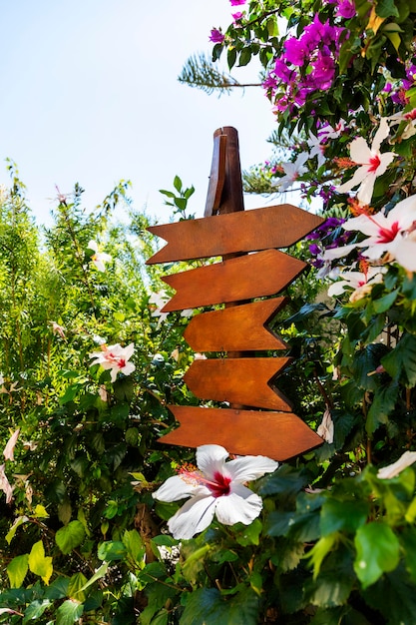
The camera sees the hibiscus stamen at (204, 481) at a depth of 0.872 m.
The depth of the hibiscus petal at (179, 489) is 0.858 m.
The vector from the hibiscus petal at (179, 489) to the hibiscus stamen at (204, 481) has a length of 0.032 m.
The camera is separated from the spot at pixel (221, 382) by 1.039 m.
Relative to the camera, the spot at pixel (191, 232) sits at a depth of 1.100 m.
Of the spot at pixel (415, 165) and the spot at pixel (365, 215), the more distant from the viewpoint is the spot at pixel (415, 165).
